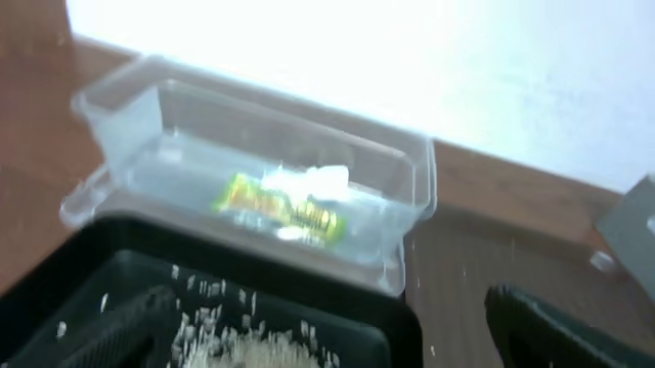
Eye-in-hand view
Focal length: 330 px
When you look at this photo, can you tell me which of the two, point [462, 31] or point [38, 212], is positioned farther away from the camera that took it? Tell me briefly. Looks like point [462, 31].
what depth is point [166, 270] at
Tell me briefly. It's roughly 0.282 m from the lens.
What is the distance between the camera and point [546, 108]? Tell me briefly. Depth: 0.565 m.
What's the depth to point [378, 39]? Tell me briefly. Roughly 0.540 m.
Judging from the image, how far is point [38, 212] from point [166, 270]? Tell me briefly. Around 0.140 m.
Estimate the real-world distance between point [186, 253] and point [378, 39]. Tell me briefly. The distance is about 0.440 m.
